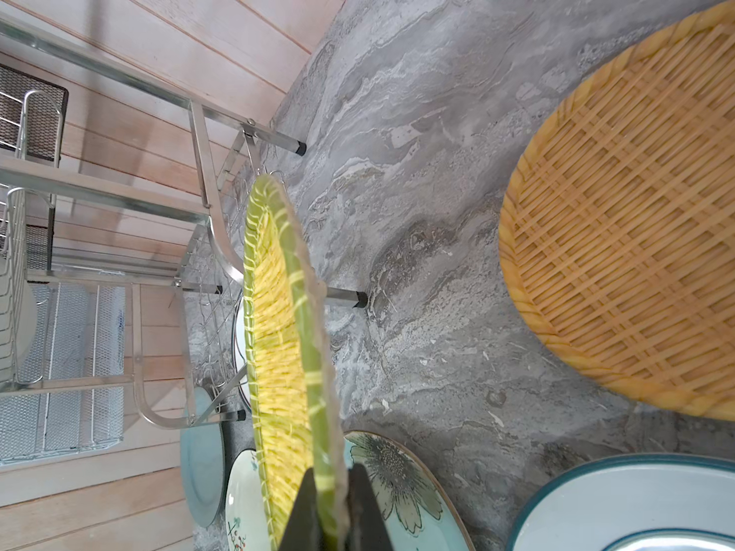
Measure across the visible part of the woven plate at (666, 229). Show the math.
True size ≈ 18.2 cm
Edge pixels: (666, 28), (666, 408)
Size in pixels = 408 − 28 = 380 px
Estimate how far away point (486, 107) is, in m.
0.268
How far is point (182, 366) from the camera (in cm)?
85.7
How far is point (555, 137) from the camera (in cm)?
21.4
